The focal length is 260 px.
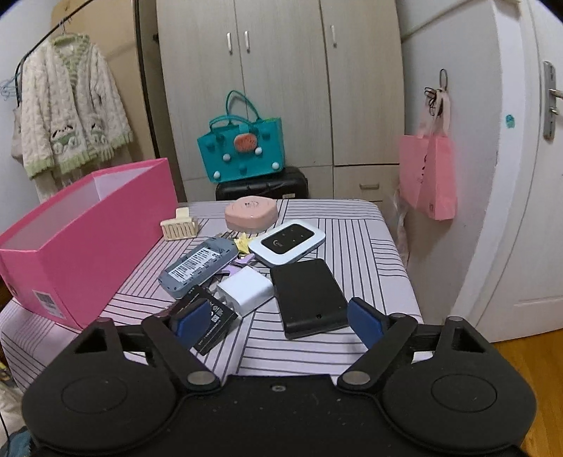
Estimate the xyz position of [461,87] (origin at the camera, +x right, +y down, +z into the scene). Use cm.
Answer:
(55.2, -47.2, 53.3)

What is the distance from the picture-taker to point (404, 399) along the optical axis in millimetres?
46

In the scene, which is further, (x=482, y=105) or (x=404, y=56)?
(x=404, y=56)

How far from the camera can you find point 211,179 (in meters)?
0.992

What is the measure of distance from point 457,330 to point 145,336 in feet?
0.362

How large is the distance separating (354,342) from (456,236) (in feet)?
2.355

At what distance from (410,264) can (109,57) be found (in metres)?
1.878

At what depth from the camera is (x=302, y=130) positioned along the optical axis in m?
1.059

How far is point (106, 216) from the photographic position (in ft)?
0.862

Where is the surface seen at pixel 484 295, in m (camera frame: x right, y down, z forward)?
(0.688, 0.171, 0.661)

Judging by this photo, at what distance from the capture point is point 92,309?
0.239 metres

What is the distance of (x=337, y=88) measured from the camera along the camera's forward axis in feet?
3.125

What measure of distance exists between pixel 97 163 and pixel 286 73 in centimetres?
99.6

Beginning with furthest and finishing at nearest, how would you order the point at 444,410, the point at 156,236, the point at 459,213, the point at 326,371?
1. the point at 459,213
2. the point at 156,236
3. the point at 326,371
4. the point at 444,410

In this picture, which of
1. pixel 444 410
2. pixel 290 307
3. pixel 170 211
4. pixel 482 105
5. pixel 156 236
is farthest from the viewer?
pixel 482 105

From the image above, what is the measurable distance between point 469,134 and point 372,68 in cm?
57.3

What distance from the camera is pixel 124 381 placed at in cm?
5.0

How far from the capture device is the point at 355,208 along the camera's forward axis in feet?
1.408

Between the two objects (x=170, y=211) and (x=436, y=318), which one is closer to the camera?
(x=170, y=211)

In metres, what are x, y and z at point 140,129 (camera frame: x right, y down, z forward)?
(-0.709, -0.598, 1.135)

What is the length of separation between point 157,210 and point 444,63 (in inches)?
37.56

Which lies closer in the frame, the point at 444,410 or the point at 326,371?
the point at 444,410

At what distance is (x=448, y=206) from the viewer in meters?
0.686
